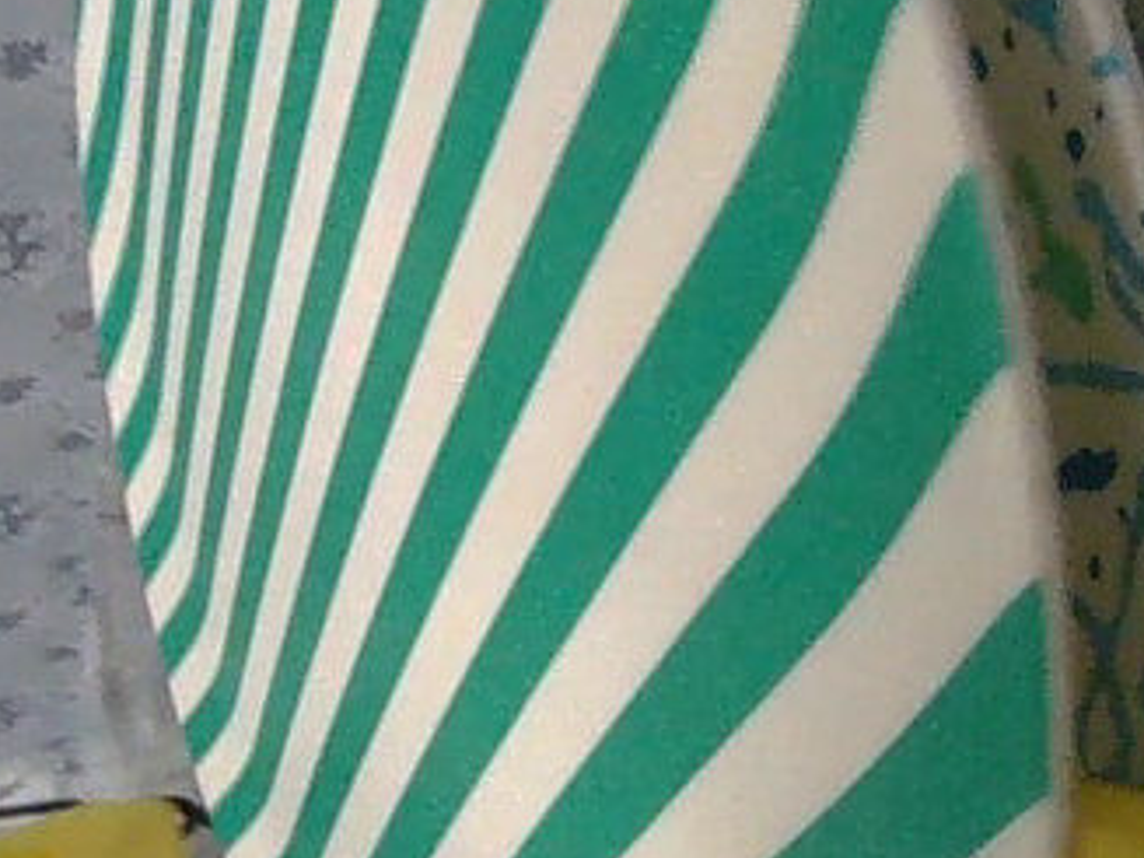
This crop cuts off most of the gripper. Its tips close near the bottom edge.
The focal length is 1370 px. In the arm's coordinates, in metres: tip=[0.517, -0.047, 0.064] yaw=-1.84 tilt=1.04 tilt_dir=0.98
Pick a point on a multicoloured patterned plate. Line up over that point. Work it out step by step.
Multicoloured patterned plate: at (1061, 89)
Going straight down, the gripper lands at: (884, 754)
Error right in the image ≈ 0.012 m
Error up in the image ≈ 0.050 m
Image right, in the arm's axes = (cos(yaw), sin(yaw)) = (cos(-1.84), sin(-1.84)) = (-0.266, -0.964)
Image up, in the arm's axes = (-sin(yaw), cos(yaw)) = (0.964, -0.266)
Move = error right × image right + error up × image up = 0.012 × (-0.266, -0.964) + 0.050 × (0.964, -0.266) = (0.045, -0.025) m
Target = tip + move = (0.517, -0.047) + (0.045, -0.025) = (0.562, -0.072) m
Distance to move = √(0.045² + (-0.025)²) = 0.051 m
Lined up already (within 0.02 m)? 0.051 ≥ 0.02, so no
